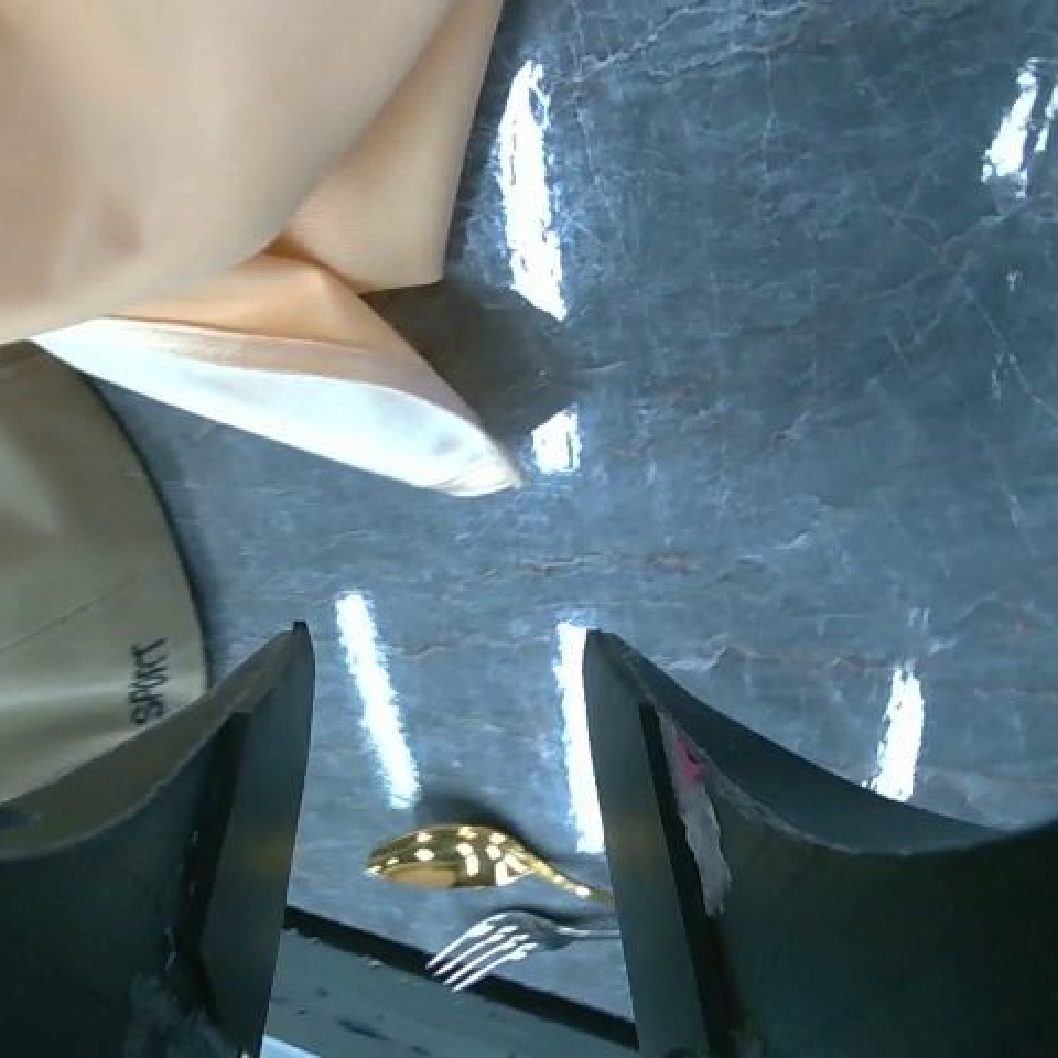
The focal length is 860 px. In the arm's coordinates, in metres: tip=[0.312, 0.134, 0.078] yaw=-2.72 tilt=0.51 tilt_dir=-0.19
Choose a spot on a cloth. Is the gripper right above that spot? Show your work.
Cloth: at (162, 188)
Spot straight below the gripper: (569, 474)
Offset right in the image ≈ -0.057 m
Offset up in the image ≈ 0.069 m
Image right, in the arm's axes = (cos(yaw), sin(yaw)) = (cos(-2.72), sin(-2.72)) = (-0.912, -0.409)
Image up, in the arm's axes = (-sin(yaw), cos(yaw)) = (0.409, -0.912)
Move = offset right · image right + offset up · image up = -0.057 · (-0.912, -0.409) + 0.069 · (0.409, -0.912) = (0.080, -0.040) m
Goal = tip + move = (0.312, 0.134) + (0.080, -0.040) = (0.392, 0.094) m
Distance to move = √(0.080² + (-0.040)²) = 0.089 m
Lined up (within 0.02 m)? 0.089 ≥ 0.02, so no
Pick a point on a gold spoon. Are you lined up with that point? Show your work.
Gold spoon: at (455, 854)
Spot straight below the gripper: (569, 474)
Offset right in the image ≈ -0.026 m
Offset up in the image ≈ -0.143 m
Image right, in the arm's axes = (cos(yaw), sin(yaw)) = (cos(-2.72), sin(-2.72)) = (-0.912, -0.409)
Image up, in the arm's axes = (-sin(yaw), cos(yaw)) = (0.409, -0.912)
Move = offset right · image right + offset up · image up = -0.026 · (-0.912, -0.409) + (-0.143) · (0.409, -0.912) = (-0.035, 0.141) m
Goal = tip + move = (0.312, 0.134) + (-0.035, 0.141) = (0.277, 0.275) m
Distance to move = √((-0.035)² + 0.141²) = 0.145 m
Lined up (within 0.02 m)? 0.145 ≥ 0.02, so no
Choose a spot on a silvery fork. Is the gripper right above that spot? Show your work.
Silvery fork: at (503, 937)
Spot straight below the gripper: (569, 474)
Offset right in the image ≈ -0.012 m
Offset up in the image ≈ -0.200 m
Image right, in the arm's axes = (cos(yaw), sin(yaw)) = (cos(-2.72), sin(-2.72)) = (-0.912, -0.409)
Image up, in the arm's axes = (-sin(yaw), cos(yaw)) = (0.409, -0.912)
Move = offset right · image right + offset up · image up = -0.012 · (-0.912, -0.409) + (-0.200) · (0.409, -0.912) = (-0.071, 0.187) m
Goal = tip + move = (0.312, 0.134) + (-0.071, 0.187) = (0.241, 0.321) m
Distance to move = √((-0.071)² + 0.187²) = 0.200 m
Lined up (within 0.02 m)? 0.200 ≥ 0.02, so no
